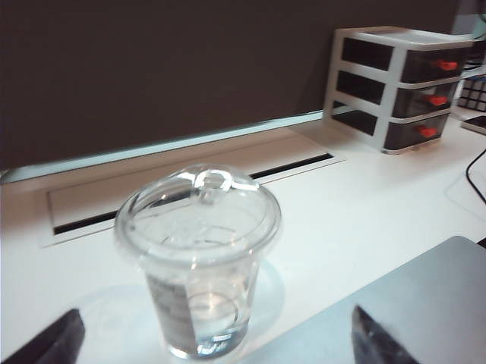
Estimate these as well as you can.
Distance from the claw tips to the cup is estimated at 8.1 centimetres.
